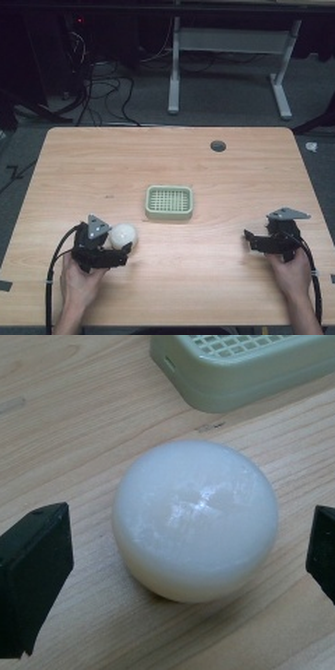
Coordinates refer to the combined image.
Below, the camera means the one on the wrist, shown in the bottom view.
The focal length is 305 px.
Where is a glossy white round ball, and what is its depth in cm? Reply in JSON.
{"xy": [195, 519], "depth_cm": 10.8}
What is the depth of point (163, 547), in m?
0.105
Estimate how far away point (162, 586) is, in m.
0.108
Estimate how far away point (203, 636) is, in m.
0.125
